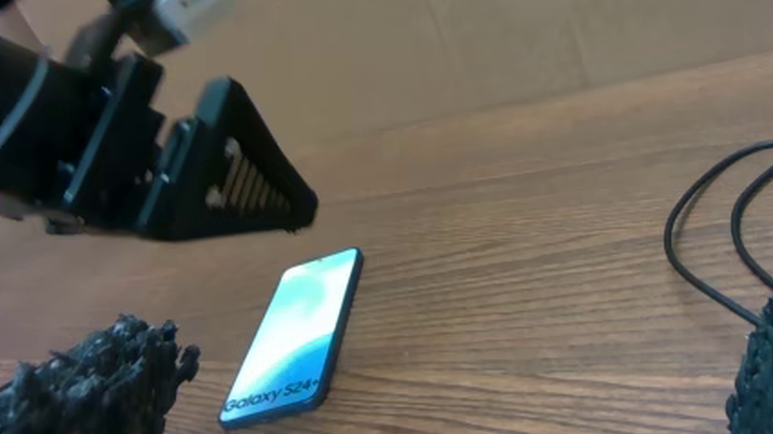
Which side would I find the phone on relative to my fingers, left or right? Reply in plain English.
Left!

How far must I push the gripper forward so the fingertips line up with the phone? Report lengths in cm. Roughly is fine. Reply in plain English.
Close to 23 cm.

how about the phone, up or down from the gripper's centerline in the gripper cam? Reply in plain English.
Down, toward the phone.

